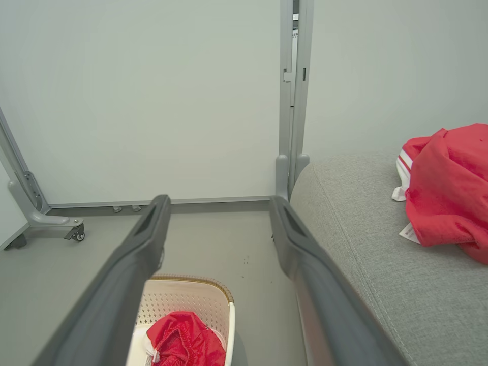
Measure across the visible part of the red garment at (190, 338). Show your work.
Physical span ≈ 14.8 cm
Endpoints: (149, 338), (218, 338)
Span in the image = 218 - 149 = 69 px
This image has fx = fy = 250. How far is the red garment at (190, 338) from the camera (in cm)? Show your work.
Depth = focal length · physical span / span in the image = 250 · 14.8 / 69 = 53.6 cm
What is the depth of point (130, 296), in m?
0.072
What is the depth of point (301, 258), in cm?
7.8
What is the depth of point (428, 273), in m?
0.248
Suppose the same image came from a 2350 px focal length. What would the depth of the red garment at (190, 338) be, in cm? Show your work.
Depth = focal length · physical span / span in the image = 2350 · 14.8 / 69 = 504.1 cm
